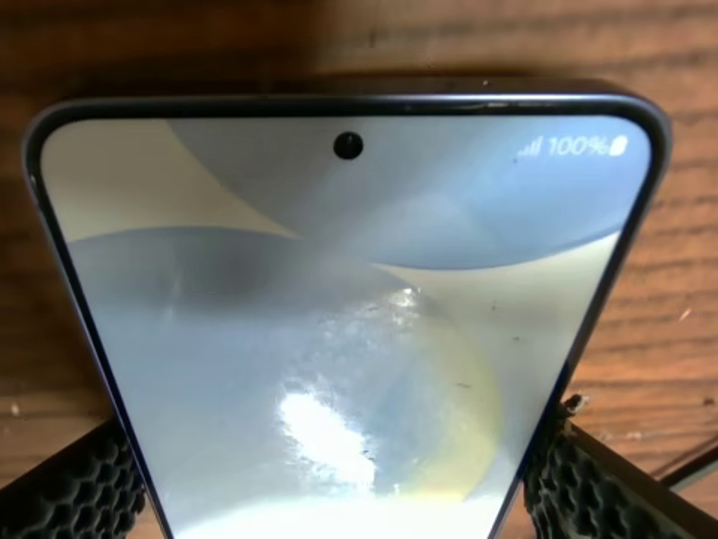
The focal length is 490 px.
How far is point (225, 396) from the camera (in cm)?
8.0
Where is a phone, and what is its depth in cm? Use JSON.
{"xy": [340, 252], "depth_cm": 6.5}
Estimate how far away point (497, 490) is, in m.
0.095
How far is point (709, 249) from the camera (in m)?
0.092
